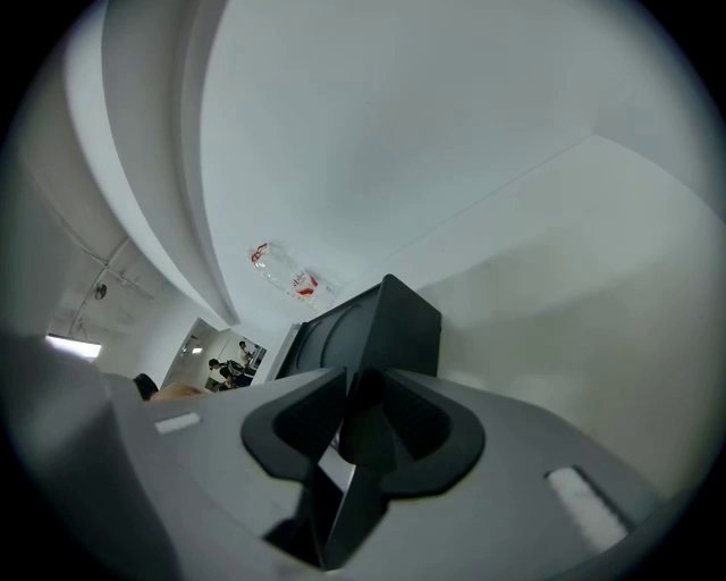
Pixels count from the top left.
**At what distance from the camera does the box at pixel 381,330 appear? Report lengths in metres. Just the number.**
0.127

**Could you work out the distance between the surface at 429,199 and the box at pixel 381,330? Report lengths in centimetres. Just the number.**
23.8

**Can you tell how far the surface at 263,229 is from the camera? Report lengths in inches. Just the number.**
17.1

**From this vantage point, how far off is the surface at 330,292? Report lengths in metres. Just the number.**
0.528

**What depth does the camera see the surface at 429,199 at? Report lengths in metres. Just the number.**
0.255

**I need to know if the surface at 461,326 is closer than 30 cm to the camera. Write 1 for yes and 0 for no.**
1

